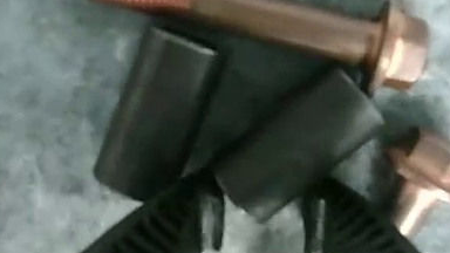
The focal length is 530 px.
Let me know the length of the black sleeve. I need it in cm. Format: JSON Answer: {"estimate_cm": 3.8}
the black sleeve how wide
I need it in cm. Format: JSON Answer: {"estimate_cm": 1.8}
Distance between the copper bolt at pixel (251, 18) and the black sleeve at pixel (295, 143) please
I need it in cm. Format: JSON Answer: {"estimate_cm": 2.9}
